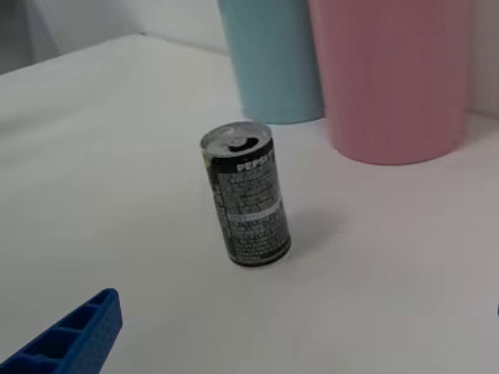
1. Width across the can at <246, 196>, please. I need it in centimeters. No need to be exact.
About 5cm across.
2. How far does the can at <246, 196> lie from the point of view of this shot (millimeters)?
Roughly 366mm from the viewpoint.
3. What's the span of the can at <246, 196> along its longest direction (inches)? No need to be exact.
4in end to end.
